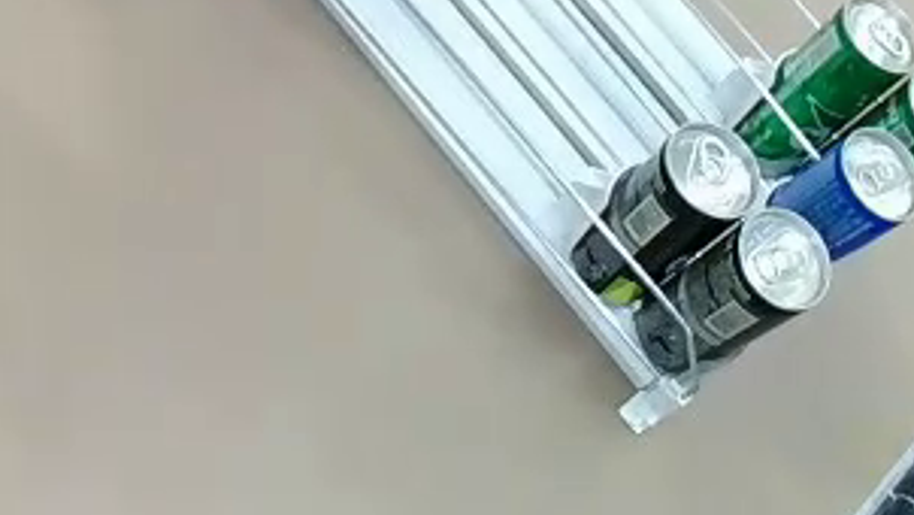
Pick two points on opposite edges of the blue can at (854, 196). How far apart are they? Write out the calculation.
Real size ≈ 4.8 cm
Edges: (825, 156), (883, 234)
Size in pixels = √((883 − 825)² + (234 − 156)²) = 97 px
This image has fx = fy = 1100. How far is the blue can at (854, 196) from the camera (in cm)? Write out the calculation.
Distance from the camera = focal length × real size ÷ size in pixels = 1100 × 4.8 ÷ 97 = 54.4 cm
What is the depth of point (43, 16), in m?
0.55
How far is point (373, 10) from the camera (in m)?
0.61
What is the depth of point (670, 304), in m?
0.54
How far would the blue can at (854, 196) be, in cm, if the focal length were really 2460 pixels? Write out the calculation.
Distance from the camera = focal length × real size ÷ size in pixels = 2460 × 4.8 ÷ 97 = 121.7 cm
